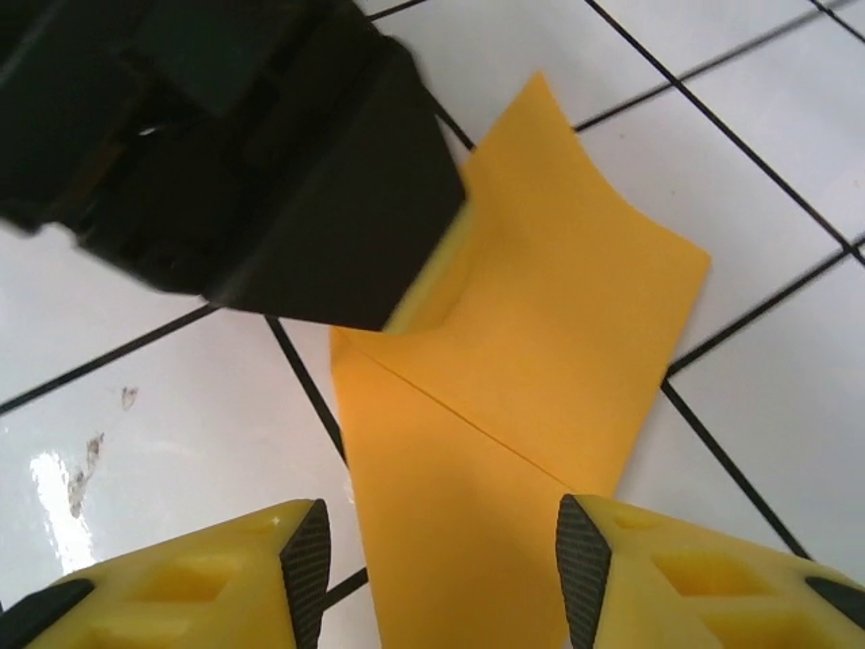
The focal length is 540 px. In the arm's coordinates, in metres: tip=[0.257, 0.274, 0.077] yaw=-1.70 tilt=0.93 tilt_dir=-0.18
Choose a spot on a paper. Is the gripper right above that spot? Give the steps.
Paper: at (496, 411)
Where the gripper would land: (429, 554)
Error right in the picture ≈ 0.021 m
Error up in the picture ≈ 0.041 m
Picture right, in the arm's axes = (cos(yaw), sin(yaw)) = (cos(-1.70), sin(-1.70)) = (-0.129, -0.992)
Picture up, in the arm's axes = (-sin(yaw), cos(yaw)) = (0.992, -0.129)
Move = error right · picture right + error up · picture up = 0.021 · (-0.129, -0.992) + 0.041 · (0.992, -0.129) = (0.038, -0.026) m
New position = tip + move = (0.257, 0.274) + (0.038, -0.026) = (0.295, 0.248) m
Distance to move = √(0.038² + (-0.026)²) = 0.046 m
Lined up (within 0.02 m)? 0.046 ≥ 0.02, so no
